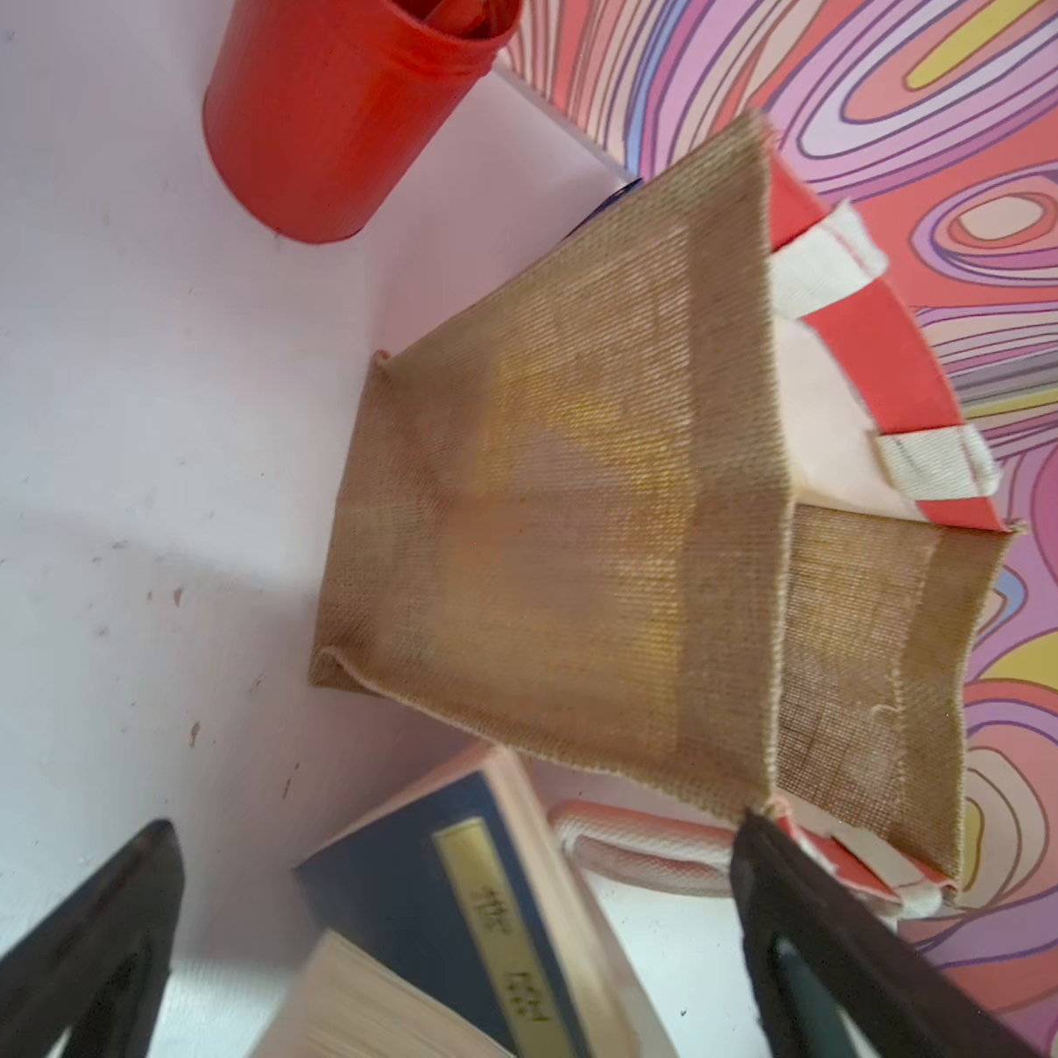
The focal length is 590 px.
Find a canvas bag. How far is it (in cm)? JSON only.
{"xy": [592, 589], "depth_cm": 20.1}
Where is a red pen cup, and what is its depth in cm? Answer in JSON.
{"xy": [339, 82], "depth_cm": 24.8}
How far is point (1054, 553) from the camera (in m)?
0.675
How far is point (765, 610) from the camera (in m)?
0.158
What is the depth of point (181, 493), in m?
0.300
